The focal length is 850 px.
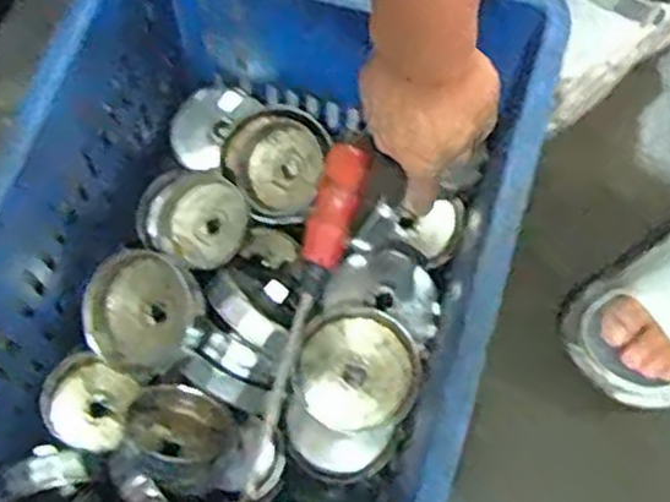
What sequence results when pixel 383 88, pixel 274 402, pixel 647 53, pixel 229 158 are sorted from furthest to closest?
pixel 647 53, pixel 229 158, pixel 274 402, pixel 383 88

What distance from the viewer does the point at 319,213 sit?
657mm

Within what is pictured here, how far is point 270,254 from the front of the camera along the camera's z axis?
751mm

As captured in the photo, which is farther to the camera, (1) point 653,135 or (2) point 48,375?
(1) point 653,135

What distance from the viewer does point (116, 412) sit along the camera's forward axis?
0.687 metres

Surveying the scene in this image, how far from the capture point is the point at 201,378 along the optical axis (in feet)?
2.132

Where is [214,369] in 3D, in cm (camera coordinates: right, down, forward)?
(-9.3, 9.2, 65.2)

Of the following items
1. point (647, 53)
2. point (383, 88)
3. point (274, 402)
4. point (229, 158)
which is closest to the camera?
point (383, 88)

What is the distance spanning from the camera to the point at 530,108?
1.787 feet

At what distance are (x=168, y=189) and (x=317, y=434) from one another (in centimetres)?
24.3

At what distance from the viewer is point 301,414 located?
0.700m

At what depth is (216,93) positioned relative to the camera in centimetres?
78.6

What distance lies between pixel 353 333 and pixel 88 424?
0.743 ft

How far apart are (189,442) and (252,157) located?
0.849 feet

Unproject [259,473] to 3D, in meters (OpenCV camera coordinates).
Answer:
(-0.060, 0.174, 0.662)

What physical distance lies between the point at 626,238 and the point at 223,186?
0.479m

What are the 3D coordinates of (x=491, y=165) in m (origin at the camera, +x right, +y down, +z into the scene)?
(0.131, -0.071, 0.716)

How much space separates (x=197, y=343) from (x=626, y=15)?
1.626ft

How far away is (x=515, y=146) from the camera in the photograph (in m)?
0.536

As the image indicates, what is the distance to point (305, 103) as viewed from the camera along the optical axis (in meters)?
0.792

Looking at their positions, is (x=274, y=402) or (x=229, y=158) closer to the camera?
(x=274, y=402)

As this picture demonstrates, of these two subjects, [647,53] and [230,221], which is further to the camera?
[647,53]

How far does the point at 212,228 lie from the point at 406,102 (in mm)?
250
